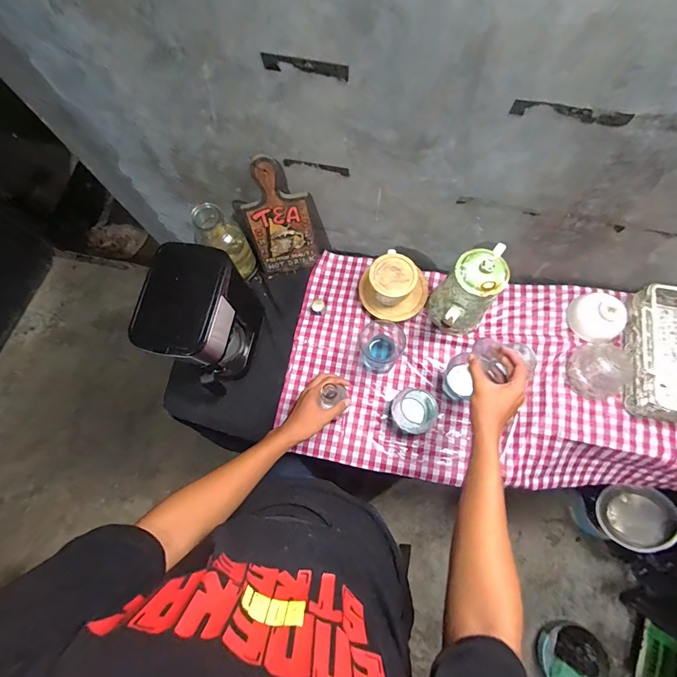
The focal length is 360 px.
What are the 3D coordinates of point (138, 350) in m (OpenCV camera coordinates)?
(-0.952, 0.059, 1.691)

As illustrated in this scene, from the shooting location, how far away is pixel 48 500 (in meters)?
1.481

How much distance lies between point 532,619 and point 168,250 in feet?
5.592

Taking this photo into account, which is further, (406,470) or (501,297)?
(501,297)

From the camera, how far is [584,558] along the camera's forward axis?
128.2cm

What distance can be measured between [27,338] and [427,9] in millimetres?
2007

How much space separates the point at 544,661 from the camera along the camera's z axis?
1168 mm

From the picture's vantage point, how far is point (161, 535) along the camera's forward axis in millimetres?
382

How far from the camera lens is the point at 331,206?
0.763 m

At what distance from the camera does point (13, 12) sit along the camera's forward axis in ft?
1.707

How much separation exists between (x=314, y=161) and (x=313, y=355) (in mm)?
403

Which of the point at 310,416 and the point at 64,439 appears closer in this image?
the point at 310,416

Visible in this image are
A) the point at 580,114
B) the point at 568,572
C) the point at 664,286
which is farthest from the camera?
the point at 568,572

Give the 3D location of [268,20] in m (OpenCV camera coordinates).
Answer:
(-0.088, -0.397, 0.444)

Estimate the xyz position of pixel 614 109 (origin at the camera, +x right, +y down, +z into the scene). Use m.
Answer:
(0.351, -0.291, 0.452)

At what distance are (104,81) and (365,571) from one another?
0.848 meters

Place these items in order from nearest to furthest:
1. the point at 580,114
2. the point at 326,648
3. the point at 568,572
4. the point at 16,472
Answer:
the point at 326,648
the point at 580,114
the point at 568,572
the point at 16,472

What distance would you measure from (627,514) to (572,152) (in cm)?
126.3

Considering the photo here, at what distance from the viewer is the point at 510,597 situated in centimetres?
37.5

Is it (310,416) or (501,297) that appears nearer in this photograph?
(310,416)

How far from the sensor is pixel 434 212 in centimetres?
71.0

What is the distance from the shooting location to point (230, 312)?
66.5 centimetres

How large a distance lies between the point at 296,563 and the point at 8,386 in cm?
190.0
